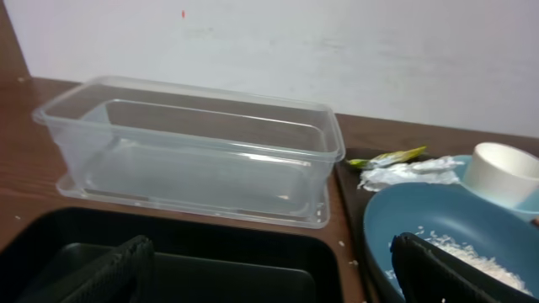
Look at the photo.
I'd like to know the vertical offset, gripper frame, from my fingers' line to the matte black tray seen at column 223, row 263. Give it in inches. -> Nudge it 5.7 inches down.
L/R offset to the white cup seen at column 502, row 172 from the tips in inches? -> 10.2 inches right, more or less.
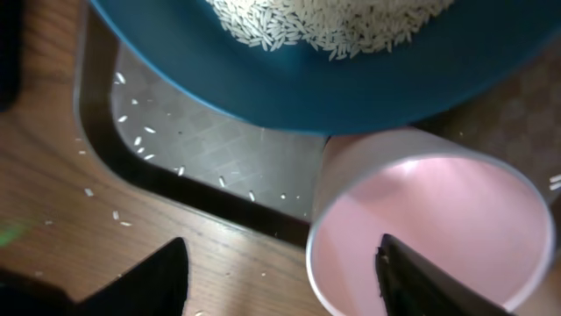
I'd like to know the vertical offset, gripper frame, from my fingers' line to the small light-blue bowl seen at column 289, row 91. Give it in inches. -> Nudge it 1.7 inches up.
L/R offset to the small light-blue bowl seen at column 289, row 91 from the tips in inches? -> 0.2 inches right, more or less.
